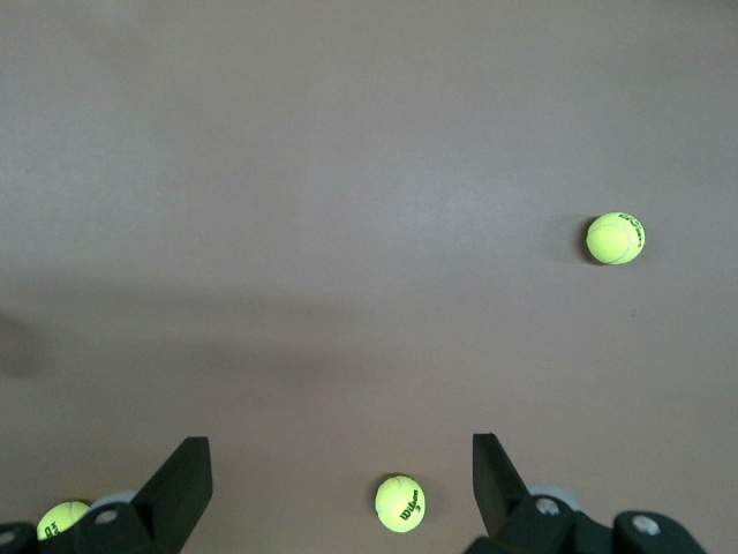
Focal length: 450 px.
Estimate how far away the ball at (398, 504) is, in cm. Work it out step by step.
Real size ≈ 6.6 cm
Endpoints: (375, 504), (424, 504)
Size in pixels = 424 - 375 = 49 px
Depth = focal length × real size / size in pixels = 450 × 6.6 / 49 = 60.6 cm
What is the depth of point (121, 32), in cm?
58.4
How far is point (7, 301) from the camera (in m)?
0.615
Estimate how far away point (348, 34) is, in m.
0.583
